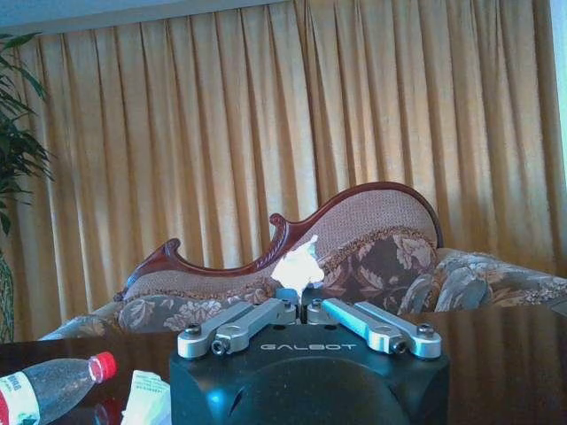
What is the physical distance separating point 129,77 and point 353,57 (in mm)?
1522

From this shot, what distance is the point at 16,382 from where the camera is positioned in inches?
13.86

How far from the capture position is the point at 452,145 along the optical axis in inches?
88.89

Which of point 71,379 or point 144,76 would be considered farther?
point 144,76

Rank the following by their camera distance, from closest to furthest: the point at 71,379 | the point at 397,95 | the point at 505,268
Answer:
the point at 71,379 → the point at 505,268 → the point at 397,95

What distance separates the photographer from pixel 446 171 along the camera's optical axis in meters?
2.267

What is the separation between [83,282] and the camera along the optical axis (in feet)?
7.967

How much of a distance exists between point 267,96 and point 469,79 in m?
1.323

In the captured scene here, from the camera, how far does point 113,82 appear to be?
237.3 centimetres

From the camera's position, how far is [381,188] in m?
1.745

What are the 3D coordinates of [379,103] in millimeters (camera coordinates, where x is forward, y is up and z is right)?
(2294, 742, 662)

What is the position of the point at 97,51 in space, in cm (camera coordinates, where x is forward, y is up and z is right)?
(237.3, 112.8, -125.6)

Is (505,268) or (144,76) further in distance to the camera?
(144,76)

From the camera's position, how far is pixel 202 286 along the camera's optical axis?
5.600 feet

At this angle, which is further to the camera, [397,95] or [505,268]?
[397,95]

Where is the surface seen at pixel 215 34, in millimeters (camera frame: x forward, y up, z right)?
(2317, 1211, -431)

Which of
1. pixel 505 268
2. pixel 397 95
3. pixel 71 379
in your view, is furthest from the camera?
pixel 397 95

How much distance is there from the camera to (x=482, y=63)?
7.334 ft

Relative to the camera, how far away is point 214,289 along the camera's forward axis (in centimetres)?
167.3

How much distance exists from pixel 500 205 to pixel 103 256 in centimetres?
271.0

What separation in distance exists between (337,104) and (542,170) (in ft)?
4.528

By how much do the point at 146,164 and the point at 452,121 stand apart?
2.061 metres

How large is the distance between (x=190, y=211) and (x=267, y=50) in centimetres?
119.4
